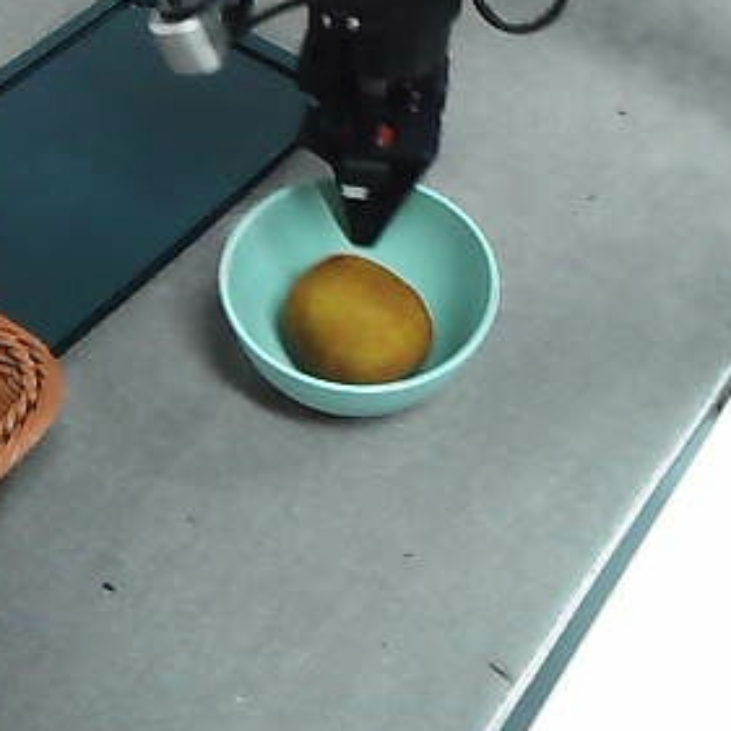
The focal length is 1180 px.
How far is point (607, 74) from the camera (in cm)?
68.8
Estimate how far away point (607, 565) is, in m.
0.49
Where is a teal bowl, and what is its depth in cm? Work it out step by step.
Position in the image: (435, 248)
Endpoints: (222, 297), (498, 297)
Size in the image = 498 - 222 = 276 px
True size ≈ 11.9 cm
Distance = focal length * true size / size in the image = 1180 * 11.9 / 276 = 50.9 cm
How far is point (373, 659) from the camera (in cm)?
45.9
